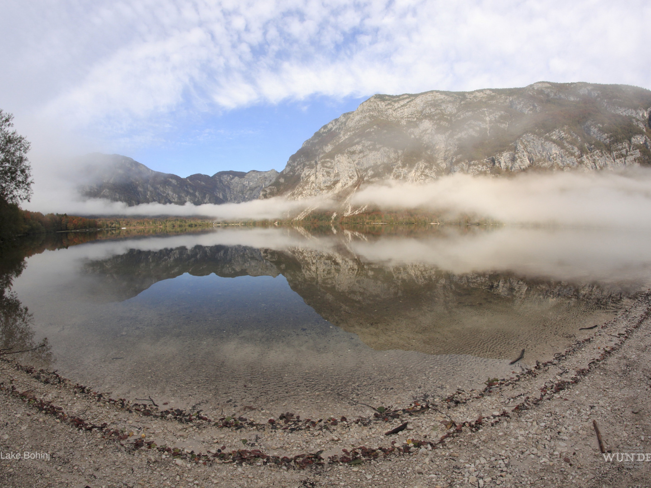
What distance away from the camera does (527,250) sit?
4248cm

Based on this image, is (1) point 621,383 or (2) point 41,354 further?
(2) point 41,354

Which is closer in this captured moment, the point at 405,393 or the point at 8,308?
the point at 405,393

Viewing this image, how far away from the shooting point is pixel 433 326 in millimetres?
13733

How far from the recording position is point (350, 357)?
10679 millimetres

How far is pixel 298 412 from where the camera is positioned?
748 cm

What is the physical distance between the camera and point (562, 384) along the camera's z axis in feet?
26.3

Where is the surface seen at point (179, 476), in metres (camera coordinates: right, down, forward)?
(-2.55, 4.08, 5.27)

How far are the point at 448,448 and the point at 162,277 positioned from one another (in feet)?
89.4

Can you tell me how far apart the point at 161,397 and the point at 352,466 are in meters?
5.69

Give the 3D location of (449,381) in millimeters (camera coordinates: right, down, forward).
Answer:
(3771, 4181, 8818)

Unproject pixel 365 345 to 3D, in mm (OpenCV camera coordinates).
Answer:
(1640, 4102, 11795)

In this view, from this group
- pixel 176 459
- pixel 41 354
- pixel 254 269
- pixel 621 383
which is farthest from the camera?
pixel 254 269

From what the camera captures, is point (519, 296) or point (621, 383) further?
point (519, 296)

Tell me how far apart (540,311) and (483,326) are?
452 centimetres

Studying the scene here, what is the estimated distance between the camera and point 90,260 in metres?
39.2

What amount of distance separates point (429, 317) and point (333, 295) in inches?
270

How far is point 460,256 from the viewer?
36.5 metres

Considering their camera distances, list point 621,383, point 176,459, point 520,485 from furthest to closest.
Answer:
point 621,383 > point 176,459 > point 520,485

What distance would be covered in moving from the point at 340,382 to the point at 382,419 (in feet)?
7.12

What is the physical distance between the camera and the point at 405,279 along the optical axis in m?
23.9

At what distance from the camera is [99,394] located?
834 cm

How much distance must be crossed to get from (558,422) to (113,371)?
493 inches
